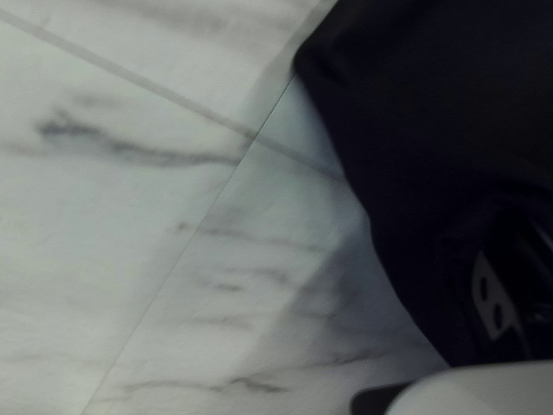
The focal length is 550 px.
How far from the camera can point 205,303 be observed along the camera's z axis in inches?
10.09

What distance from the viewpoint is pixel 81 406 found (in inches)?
11.23

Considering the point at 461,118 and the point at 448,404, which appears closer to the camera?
the point at 448,404

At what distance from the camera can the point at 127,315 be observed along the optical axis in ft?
0.828

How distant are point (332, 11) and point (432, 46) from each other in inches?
1.60

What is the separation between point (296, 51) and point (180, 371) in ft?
0.570

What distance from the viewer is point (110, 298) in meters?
0.245

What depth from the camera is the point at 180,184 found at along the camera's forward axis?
0.216 metres

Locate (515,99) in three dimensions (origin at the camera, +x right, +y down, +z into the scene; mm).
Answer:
(94, -42, 214)

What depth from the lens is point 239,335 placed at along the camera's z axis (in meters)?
0.273

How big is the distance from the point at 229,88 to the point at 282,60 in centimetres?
2.1

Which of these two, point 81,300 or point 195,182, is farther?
point 81,300

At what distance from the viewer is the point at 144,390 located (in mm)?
285

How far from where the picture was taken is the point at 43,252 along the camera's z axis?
22.5cm

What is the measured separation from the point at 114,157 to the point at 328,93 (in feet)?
0.266

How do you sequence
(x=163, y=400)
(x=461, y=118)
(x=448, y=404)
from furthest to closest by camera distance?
(x=163, y=400) > (x=461, y=118) > (x=448, y=404)

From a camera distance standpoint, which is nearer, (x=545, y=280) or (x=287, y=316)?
(x=545, y=280)

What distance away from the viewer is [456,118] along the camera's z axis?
8.47 inches

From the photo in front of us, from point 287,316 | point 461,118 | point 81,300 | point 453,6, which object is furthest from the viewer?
point 287,316

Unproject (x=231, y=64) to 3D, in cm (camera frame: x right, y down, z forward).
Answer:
(-1.5, -4.9, 19.2)

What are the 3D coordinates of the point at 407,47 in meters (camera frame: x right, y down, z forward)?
(0.047, -0.057, 0.198)

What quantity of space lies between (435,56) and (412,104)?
1.9 cm

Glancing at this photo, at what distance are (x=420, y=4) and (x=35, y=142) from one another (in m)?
0.141
